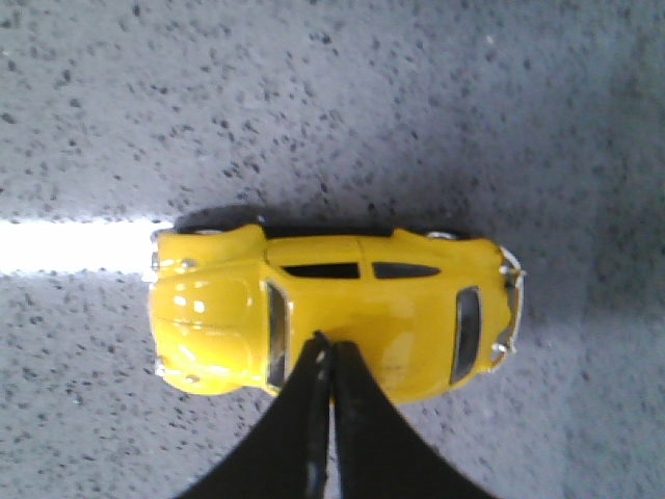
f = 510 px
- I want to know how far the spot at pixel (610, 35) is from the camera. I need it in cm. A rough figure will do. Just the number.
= 15
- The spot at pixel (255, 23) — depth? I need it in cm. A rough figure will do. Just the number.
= 15
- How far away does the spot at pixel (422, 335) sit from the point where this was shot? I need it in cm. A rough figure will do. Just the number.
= 13
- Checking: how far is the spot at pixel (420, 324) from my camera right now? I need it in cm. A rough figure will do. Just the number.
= 13
